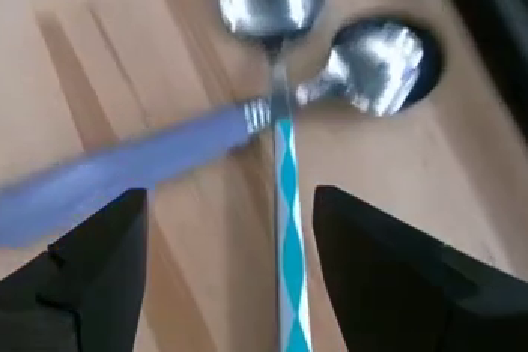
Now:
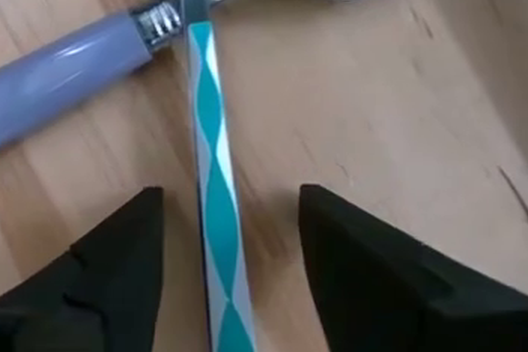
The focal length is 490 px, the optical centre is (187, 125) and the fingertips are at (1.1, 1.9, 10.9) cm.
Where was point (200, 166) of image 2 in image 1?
[280, 223]
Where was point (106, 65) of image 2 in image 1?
[216, 144]
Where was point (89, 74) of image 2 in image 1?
[204, 150]
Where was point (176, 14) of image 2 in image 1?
[268, 111]
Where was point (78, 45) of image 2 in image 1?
[198, 128]
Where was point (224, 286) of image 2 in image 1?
[293, 304]
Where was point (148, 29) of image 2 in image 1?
[248, 120]
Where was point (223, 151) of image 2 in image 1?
[298, 215]
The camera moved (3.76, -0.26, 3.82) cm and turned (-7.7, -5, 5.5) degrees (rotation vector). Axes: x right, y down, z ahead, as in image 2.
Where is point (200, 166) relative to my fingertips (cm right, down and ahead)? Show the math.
Match in image 1: (280, 223)
Lens distortion: small
Without the rotation = (280, 223) rotated by (7.7, 5, -5.5) degrees = (329, 146)
Disparity in x = 329 - 200 = 129 px
Pixels from centre = 329 - 187 = 142 px
Depth = (focal length · move right - pixels from centre · move ahead) / disparity = (490 · 3.76 - 142 · 3.82) / 129 = (1842.4 - 542.44) / 129 = 1299.96 / 129 = 10.1 cm
Right of the camera = (x - centre x) · depth / focal length = (200 - 187) · 10.1 / 490 = 0.3 cm
Down from the camera = (y - centre y) · depth / focal length = (166 - 125) · 10.1 / 490 = 0.8 cm
Offset = (right, down, depth) - fingertips = (0.3, 0.8, 10.1) - (1.1, 1.9, 10.9) = (-0.8, -1.1, -0.8) cm
Is that point where the fingertips would close? maybe
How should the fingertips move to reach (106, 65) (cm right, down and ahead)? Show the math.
Match in image 1: (216, 144)
Lens distortion: small
Without the rotation = (216, 144) rotated by (7.7, 5, -5.5) degrees = (258, 73)
Disparity in x = 258 - 106 = 152 px
Pixels from centre = 258 - 187 = 71 px
Depth = (focal length · move right - pixels from centre · move ahead) / disparity = (490 · 3.76 - 71 · 3.82) / 152 = (1842.4 - 271.22) / 152 = 1571.18 / 152 = 10.3 cm
Right of the camera = (x - centre x) · depth / focal length = (106 - 187) · 10.3 / 490 = -1.7 cm
Down from the camera = (y - centre y) · depth / focal length = (65 - 125) · 10.3 / 490 = -1.3 cm
Offset = (right, down, depth) - fingertips = (-1.7, -1.3, 10.3) - (1.1, 1.9, 10.9) = (-2.8, -3.2, -0.6) cm
Is that point where the fingertips would close? no
